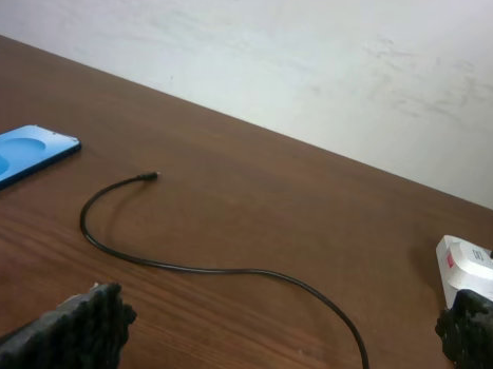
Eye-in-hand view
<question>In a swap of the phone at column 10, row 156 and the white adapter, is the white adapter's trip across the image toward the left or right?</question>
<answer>left</answer>
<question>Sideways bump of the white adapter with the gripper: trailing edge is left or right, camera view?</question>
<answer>left</answer>
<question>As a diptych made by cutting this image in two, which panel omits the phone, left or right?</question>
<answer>right</answer>
